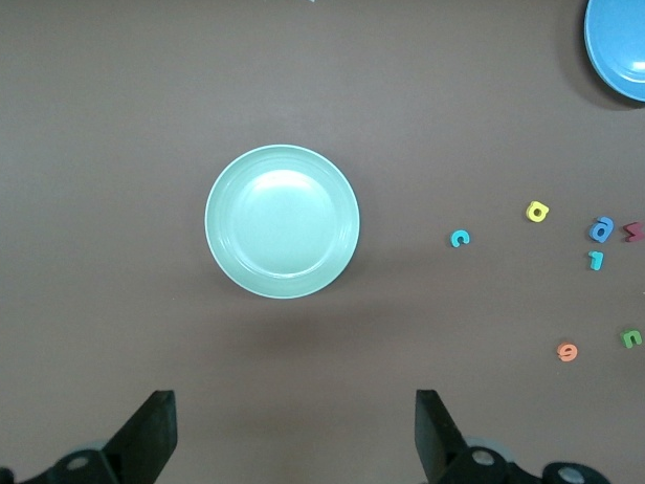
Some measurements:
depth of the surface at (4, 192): 52.9 cm
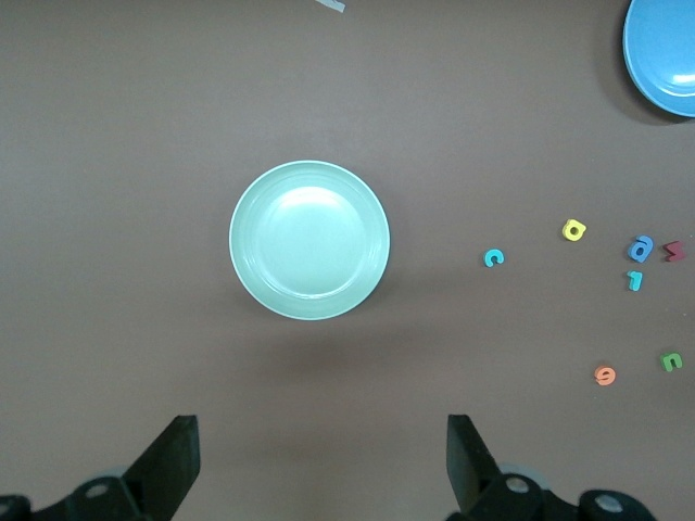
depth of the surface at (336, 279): 54.6 cm
